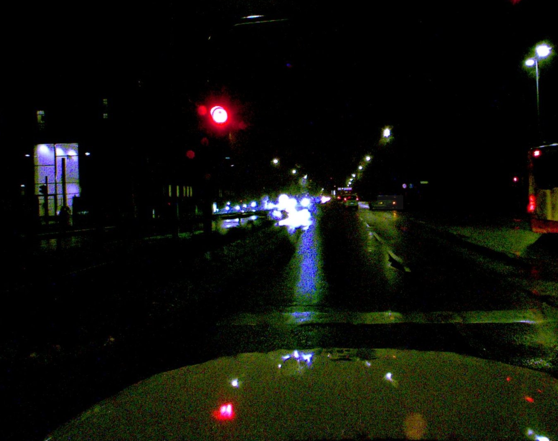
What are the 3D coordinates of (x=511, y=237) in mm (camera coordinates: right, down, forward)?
(8136, 622, 12972)

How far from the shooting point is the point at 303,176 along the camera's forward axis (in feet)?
138

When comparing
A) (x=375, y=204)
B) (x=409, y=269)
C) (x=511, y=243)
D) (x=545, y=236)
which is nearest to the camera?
(x=409, y=269)

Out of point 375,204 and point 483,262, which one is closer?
point 483,262

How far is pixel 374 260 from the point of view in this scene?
31.5ft

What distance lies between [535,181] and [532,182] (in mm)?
99

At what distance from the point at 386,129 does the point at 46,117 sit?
3911cm

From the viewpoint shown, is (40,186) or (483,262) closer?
(483,262)

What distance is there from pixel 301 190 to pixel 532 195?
31.7m

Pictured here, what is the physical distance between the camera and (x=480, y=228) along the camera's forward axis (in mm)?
16141

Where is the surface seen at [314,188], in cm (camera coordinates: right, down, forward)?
(390, -338, 4211)

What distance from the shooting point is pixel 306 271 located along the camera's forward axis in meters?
8.56

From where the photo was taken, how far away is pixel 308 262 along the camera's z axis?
974 cm

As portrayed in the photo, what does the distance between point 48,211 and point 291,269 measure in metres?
27.0

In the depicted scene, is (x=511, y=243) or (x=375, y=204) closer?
(x=511, y=243)

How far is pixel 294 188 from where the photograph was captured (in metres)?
42.3

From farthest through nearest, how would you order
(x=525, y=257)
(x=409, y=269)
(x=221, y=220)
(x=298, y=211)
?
1. (x=298, y=211)
2. (x=221, y=220)
3. (x=525, y=257)
4. (x=409, y=269)

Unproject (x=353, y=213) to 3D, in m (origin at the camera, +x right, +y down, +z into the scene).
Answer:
(8.95, -0.79, 46.10)

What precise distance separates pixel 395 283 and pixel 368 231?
10277mm

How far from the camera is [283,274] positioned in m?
8.24

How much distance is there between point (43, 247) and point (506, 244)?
13.1 meters

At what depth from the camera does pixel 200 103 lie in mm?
9226

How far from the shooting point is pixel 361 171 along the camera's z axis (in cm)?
7482
